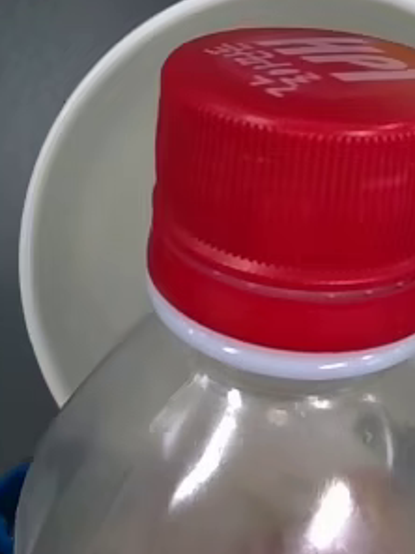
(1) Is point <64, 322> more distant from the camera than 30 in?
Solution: no
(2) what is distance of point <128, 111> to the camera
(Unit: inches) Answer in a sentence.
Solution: Point <128, 111> is at a depth of 11.8 in.
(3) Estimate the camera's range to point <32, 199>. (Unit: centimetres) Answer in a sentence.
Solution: The z-distance from the camera to point <32, 199> is 26.5 cm.
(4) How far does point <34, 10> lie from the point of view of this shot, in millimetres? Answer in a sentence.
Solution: Point <34, 10> lies at roughly 1202 mm from the camera.
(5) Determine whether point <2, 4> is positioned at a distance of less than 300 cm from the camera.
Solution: yes
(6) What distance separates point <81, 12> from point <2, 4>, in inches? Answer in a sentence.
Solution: In the real scene, point <81, 12> and point <2, 4> are separated by 5.1 in, point to point.
